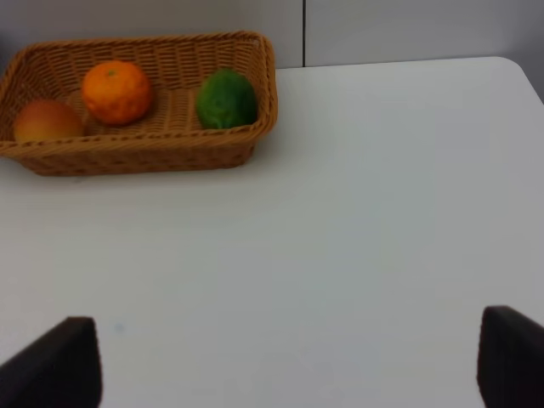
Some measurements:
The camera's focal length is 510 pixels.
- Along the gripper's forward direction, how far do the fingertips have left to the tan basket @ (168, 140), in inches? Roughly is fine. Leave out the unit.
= 14
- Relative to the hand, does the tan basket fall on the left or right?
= left
